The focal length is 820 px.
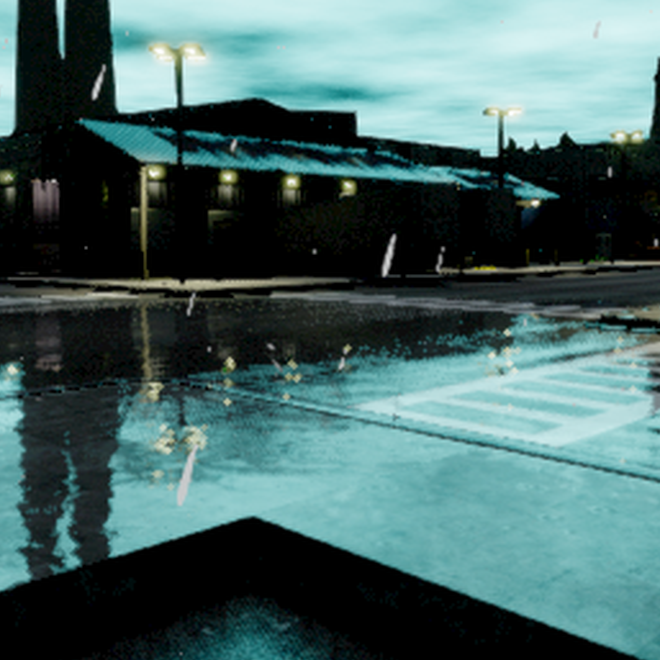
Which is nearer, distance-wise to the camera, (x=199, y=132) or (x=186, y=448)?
(x=186, y=448)

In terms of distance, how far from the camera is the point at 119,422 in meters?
7.99

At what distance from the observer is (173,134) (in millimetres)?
43480

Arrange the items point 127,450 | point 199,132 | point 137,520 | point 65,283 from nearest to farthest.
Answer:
point 137,520, point 127,450, point 65,283, point 199,132

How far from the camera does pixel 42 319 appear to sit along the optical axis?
71.1 ft

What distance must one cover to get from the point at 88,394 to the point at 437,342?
8.39 meters

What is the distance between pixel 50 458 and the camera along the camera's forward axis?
263 inches

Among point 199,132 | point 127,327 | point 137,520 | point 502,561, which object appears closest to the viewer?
point 502,561

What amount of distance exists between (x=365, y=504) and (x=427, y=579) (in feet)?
4.03

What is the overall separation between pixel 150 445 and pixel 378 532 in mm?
2807

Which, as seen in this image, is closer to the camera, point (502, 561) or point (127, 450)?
point (502, 561)

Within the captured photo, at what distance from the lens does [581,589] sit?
4172 millimetres

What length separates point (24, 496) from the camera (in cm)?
567

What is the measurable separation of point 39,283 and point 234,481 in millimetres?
34640

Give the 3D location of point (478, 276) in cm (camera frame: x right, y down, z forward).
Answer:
(759, -283, 4209)

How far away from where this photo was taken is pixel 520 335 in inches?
690

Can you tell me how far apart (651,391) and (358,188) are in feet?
150

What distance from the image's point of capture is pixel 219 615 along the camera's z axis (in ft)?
16.2

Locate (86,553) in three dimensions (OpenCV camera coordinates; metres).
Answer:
(-1.37, 1.24, 4.65)

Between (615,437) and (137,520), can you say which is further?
(615,437)

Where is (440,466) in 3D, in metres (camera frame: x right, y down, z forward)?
(0.84, 1.04, 6.41)

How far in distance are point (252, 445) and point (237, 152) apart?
3832 centimetres

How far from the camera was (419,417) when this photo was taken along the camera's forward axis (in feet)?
30.9
